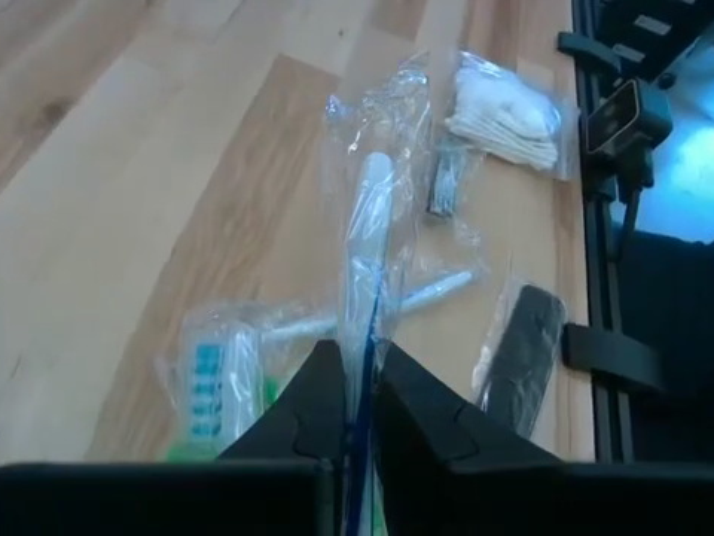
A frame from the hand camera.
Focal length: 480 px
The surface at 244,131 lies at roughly 0.287 metres from the camera.
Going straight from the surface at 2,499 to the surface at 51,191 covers 0.242 metres.
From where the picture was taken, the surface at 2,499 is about 0.031 metres away.
